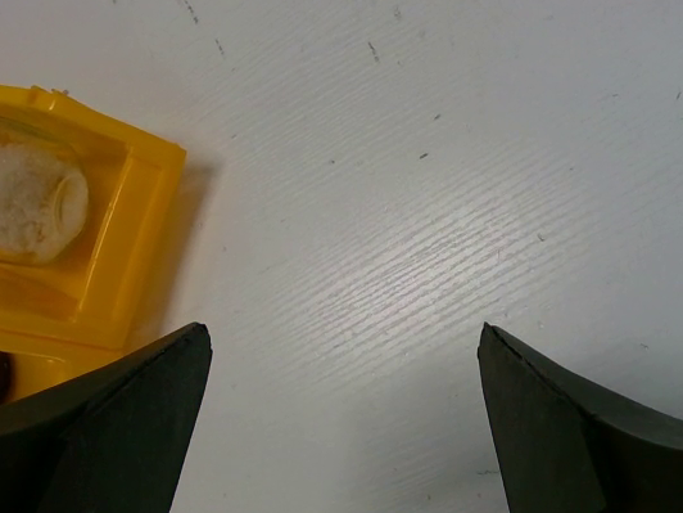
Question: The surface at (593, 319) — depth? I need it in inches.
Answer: ~8.8 inches.

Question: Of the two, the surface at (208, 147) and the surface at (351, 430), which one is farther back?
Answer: The surface at (208, 147).

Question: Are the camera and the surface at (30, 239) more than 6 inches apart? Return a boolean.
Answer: True

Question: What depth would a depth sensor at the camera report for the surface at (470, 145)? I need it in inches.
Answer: ~10.1 inches.

